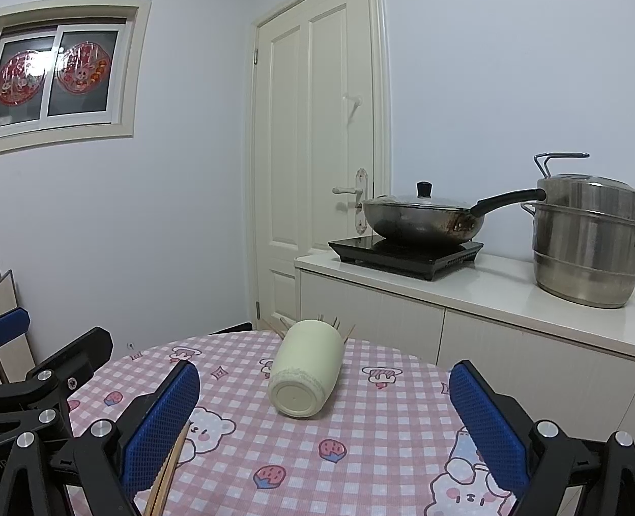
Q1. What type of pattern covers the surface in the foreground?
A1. Pink and white checks with cartoon characters

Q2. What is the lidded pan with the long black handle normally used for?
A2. Cooking food

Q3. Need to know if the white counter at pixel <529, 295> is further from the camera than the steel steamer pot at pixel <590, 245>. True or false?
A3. True

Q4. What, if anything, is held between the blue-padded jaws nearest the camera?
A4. Nothing

